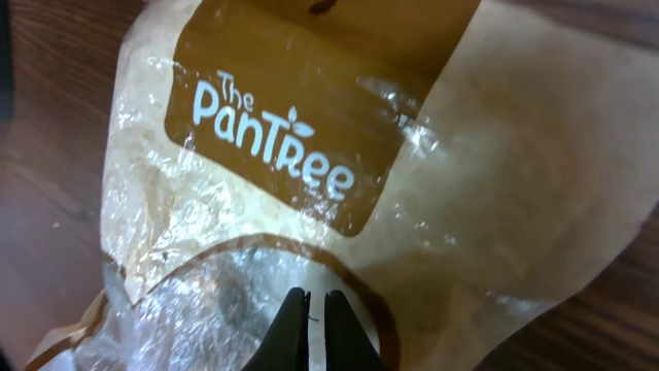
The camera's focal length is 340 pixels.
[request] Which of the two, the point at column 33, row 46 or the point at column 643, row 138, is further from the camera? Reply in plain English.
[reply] My answer is the point at column 33, row 46.
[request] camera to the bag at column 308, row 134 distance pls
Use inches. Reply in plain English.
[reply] The bag at column 308, row 134 sits about 3.3 inches away.
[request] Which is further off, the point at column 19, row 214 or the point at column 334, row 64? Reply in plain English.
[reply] It's the point at column 19, row 214.
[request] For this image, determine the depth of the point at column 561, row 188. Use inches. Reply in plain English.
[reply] That's 2.6 inches.
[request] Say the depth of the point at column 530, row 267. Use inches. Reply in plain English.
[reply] Close to 2.8 inches.
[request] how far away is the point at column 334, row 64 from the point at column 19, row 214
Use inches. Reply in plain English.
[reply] Approximately 12.3 inches.
